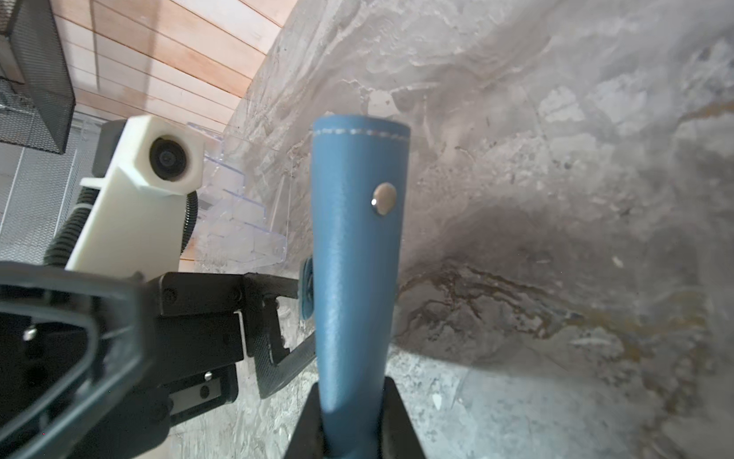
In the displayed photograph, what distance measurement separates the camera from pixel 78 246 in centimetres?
12.2

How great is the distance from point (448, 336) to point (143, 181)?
156 millimetres

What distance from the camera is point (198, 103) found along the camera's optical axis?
612mm

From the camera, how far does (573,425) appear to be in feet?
0.32

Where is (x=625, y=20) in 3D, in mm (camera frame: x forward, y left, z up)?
(101, -83, 63)

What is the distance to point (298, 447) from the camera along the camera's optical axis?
62mm

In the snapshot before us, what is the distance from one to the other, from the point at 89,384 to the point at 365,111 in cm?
19.6

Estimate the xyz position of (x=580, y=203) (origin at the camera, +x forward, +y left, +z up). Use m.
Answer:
(0.104, -0.071, 0.008)

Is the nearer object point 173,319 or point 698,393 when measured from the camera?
point 698,393

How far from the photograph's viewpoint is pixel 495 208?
126 mm

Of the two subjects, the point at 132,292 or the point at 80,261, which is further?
the point at 80,261

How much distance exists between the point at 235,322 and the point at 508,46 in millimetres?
190

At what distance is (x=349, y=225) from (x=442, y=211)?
0.312 ft

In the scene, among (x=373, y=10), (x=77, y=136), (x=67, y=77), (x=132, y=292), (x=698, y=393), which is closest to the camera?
(x=132, y=292)

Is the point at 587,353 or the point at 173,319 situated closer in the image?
the point at 587,353

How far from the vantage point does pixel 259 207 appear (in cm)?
36.5

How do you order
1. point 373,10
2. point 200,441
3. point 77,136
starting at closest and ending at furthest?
point 373,10
point 200,441
point 77,136

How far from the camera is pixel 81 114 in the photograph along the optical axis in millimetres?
586

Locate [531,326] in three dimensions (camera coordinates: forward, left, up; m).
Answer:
(0.110, -0.058, -0.032)

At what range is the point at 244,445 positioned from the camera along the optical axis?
0.971 feet

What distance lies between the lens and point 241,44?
473 millimetres

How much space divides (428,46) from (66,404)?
0.651 feet

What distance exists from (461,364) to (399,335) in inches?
1.46
